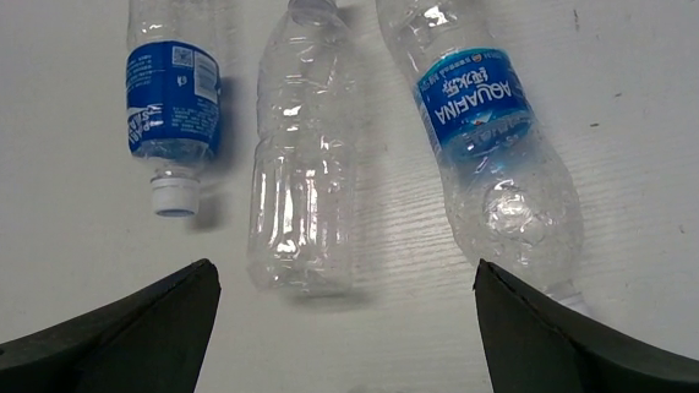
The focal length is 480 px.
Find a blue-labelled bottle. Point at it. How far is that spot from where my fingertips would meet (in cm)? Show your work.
Where the fingertips would meet: at (346, 273), depth ≈ 14.9 cm
Blue-labelled bottle: at (174, 83), depth ≈ 31.8 cm
Ahead = object depth - fingertip depth = 31.8 - 14.9 = 16.9 cm
Right of the fingertips ≈ -12.2 cm
Down from the fingertips ≈ -10.7 cm
Distance = sqrt(ahead^2 + right^2 + down^2) = sqrt(16.9^2 + (-12.2)^2 + (-10.7)^2) = 23.4 cm
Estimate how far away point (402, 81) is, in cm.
32.5
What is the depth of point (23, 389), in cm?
6.6
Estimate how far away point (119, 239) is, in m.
0.382
